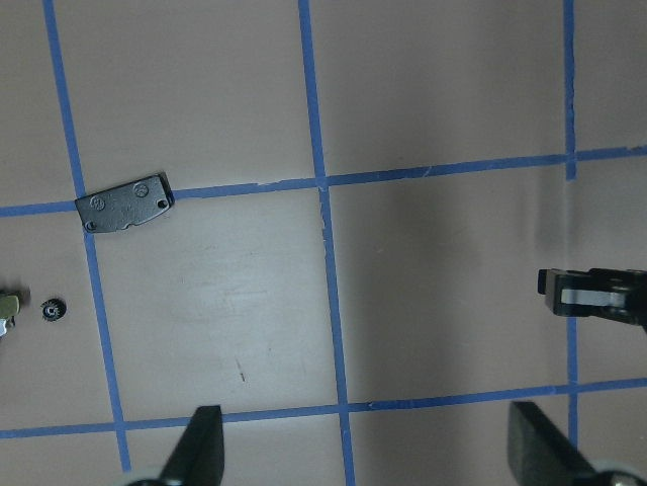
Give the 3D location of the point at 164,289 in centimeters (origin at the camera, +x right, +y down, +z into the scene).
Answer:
(-16.6, 4.5, 48.0)

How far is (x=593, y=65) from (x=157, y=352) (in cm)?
51.6

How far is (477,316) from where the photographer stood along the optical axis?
0.48 metres

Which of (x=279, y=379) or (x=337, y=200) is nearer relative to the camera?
(x=337, y=200)

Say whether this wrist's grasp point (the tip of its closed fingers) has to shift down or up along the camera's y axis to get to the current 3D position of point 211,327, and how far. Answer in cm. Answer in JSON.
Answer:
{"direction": "down", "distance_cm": 2.8}

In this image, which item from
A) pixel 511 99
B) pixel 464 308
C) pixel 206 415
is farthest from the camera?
pixel 464 308

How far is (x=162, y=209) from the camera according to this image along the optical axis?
45.8 cm

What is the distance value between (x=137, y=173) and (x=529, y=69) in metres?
0.39

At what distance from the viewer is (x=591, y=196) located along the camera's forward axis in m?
0.46

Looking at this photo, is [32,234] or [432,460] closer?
[32,234]

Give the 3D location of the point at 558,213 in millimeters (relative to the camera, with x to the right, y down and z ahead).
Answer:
(229, -31, 463)

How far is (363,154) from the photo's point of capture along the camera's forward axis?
0.46 meters

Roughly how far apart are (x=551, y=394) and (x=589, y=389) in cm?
4.0

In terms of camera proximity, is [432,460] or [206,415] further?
[432,460]

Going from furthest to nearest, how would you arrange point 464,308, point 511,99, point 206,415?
point 464,308
point 511,99
point 206,415

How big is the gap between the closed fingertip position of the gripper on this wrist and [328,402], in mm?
354

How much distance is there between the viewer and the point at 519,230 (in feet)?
1.53

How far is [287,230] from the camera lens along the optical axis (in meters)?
0.47

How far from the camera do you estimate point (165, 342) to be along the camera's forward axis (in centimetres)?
48.9

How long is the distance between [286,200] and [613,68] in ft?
1.10

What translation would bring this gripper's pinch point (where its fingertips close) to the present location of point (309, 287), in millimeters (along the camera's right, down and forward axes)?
(-29, -15, 318)

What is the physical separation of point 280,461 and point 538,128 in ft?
1.42

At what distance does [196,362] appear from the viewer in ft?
1.62

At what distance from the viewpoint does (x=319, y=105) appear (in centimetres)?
45.0

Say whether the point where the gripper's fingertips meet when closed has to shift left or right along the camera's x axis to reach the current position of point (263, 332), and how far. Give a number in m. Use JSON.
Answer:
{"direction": "left", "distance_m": 0.078}

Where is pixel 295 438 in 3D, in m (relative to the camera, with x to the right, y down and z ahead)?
(-0.033, 0.208, 0.504)

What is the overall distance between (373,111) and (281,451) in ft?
1.20
